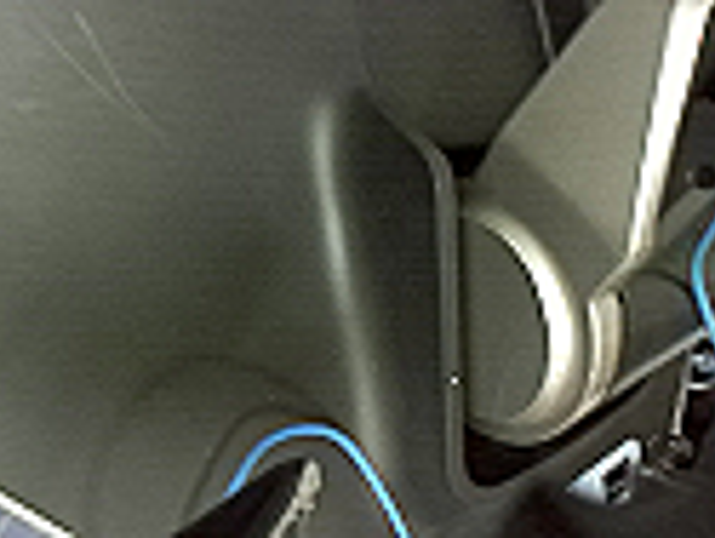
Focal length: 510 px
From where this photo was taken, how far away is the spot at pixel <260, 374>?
21.9 cm
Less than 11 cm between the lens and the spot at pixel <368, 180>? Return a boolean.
False
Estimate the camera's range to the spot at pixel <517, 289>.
20.6 cm
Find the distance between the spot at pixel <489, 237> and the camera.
21.4 cm
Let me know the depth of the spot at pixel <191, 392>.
20.4 cm
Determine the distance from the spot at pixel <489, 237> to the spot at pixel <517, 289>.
2.5 cm
